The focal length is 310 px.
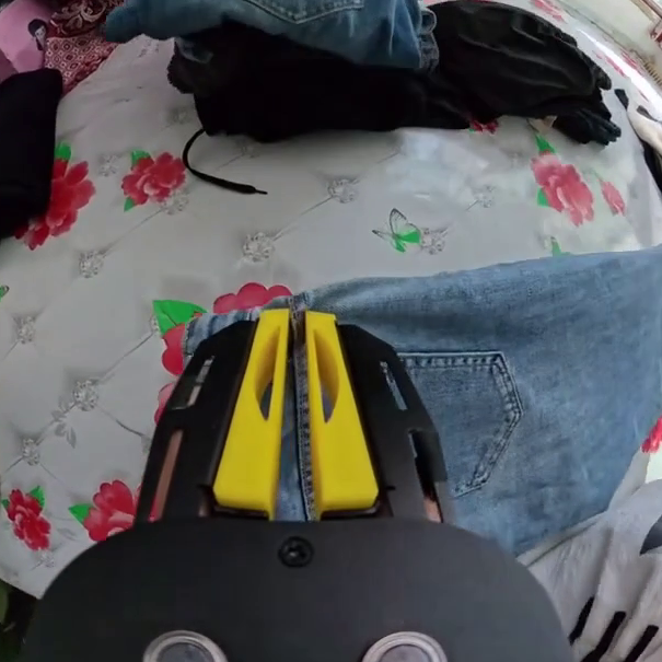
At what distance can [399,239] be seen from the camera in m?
0.33

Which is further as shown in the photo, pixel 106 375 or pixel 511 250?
pixel 511 250

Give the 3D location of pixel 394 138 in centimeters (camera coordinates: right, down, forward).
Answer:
(8.9, -25.4, 35.8)

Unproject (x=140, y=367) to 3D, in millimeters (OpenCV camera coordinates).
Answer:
(-188, 38, 268)

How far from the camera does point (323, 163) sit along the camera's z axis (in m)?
0.33

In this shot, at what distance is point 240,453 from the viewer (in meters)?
0.07

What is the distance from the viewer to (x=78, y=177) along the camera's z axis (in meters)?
0.29

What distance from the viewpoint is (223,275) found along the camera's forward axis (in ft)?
0.96

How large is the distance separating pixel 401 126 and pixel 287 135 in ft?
0.53

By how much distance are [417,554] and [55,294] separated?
1.322 feet

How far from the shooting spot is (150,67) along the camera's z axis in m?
0.33

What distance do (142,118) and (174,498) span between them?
476 millimetres

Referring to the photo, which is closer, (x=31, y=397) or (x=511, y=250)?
(x=31, y=397)

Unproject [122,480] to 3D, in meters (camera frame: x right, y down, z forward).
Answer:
(-0.209, 0.158, 0.247)

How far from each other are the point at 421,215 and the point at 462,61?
0.928 ft

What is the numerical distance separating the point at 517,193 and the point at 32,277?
0.66 m

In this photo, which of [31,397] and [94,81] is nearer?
[31,397]

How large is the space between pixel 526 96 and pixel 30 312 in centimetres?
75.3

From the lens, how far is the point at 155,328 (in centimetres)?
27.6

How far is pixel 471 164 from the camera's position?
14.58 inches

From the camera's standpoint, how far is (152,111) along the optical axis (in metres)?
0.32
